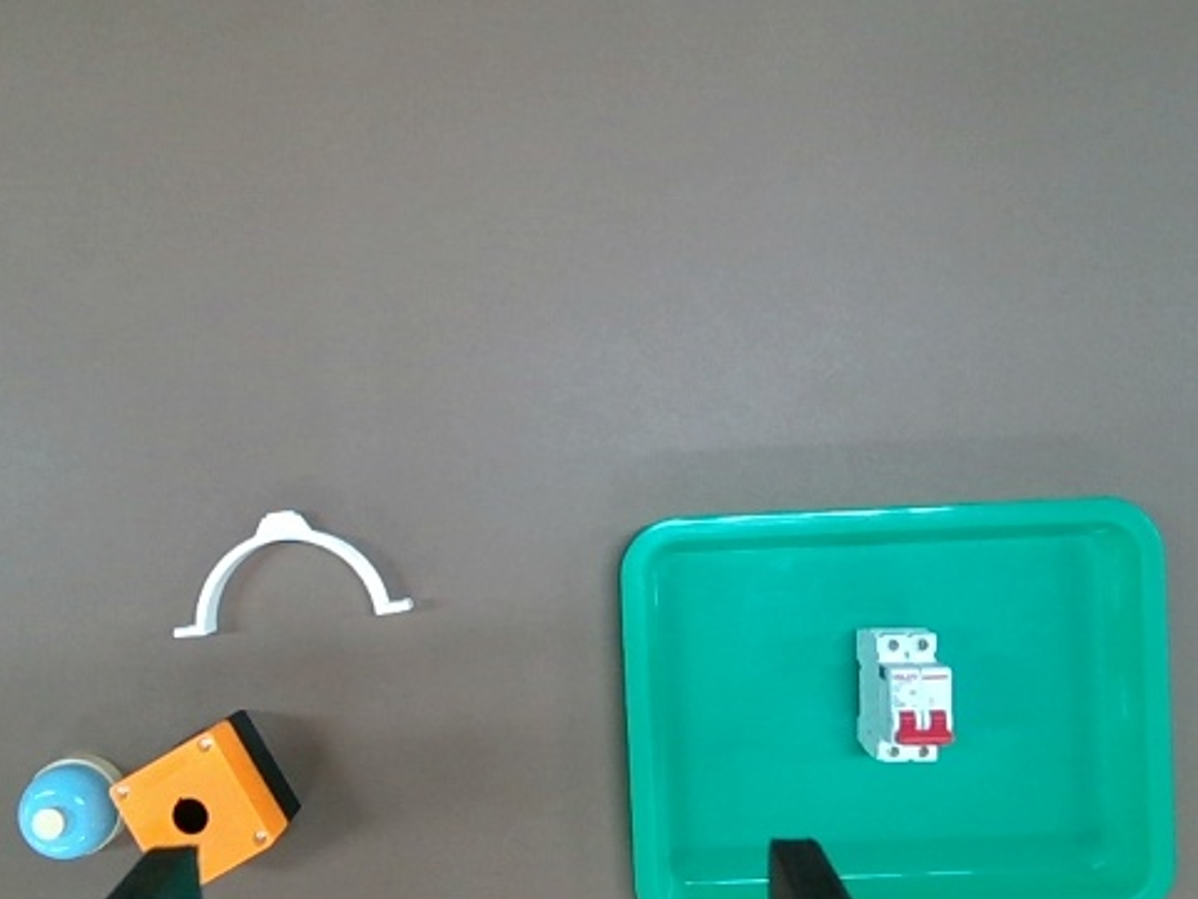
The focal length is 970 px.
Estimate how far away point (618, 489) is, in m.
0.62
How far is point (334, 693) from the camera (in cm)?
62.7
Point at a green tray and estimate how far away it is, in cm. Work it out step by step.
Location: (740, 855)
Edges: (627, 733), (1172, 709)
Size in pixels = √((1172 - 627)² + (733 - 709)²) = 546 px
Actual size ≈ 33.6 cm
Depth = focal length · actual size / size in pixels = 970 · 33.6 / 546 = 59.7 cm
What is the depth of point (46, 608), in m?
0.63
